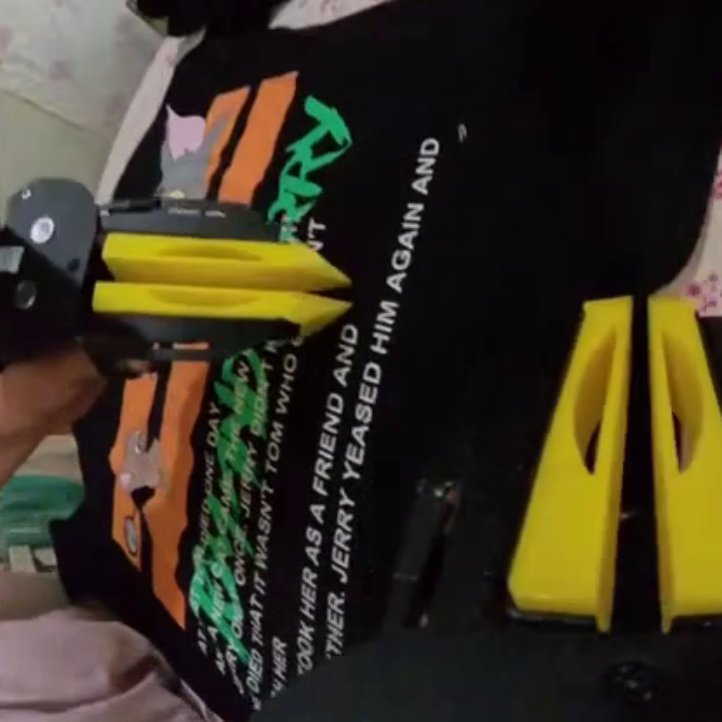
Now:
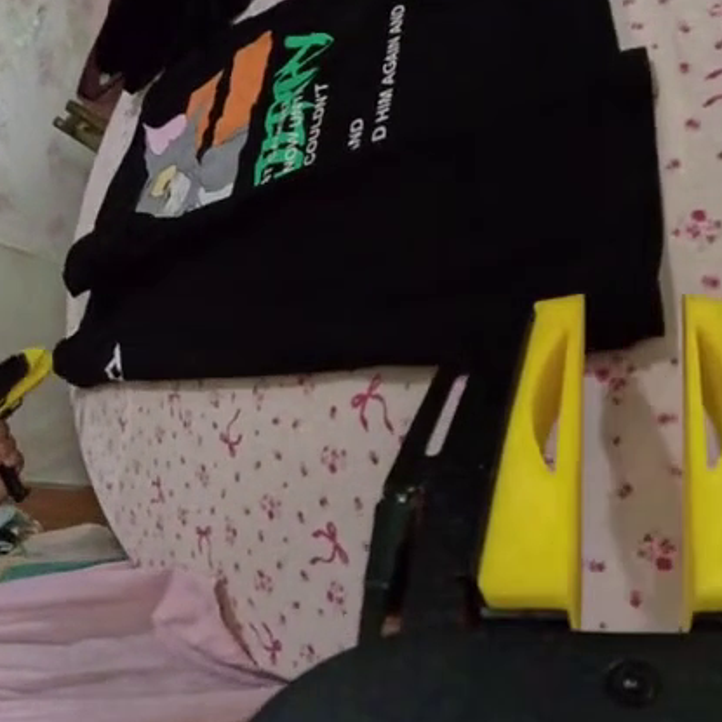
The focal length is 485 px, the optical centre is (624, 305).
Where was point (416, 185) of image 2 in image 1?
[411, 492]
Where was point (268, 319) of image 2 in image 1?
[249, 514]
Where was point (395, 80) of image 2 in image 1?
[408, 291]
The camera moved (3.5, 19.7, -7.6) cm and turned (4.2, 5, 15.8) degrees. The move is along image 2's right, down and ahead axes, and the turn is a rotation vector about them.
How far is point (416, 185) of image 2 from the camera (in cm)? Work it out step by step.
Match in image 1: (411, 492)
Lens distortion: too large to triangulate
Depth: about 26.4 cm
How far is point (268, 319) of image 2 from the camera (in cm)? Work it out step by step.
Match in image 1: (249, 514)
Lens distortion: too large to triangulate
Depth: about 27.6 cm
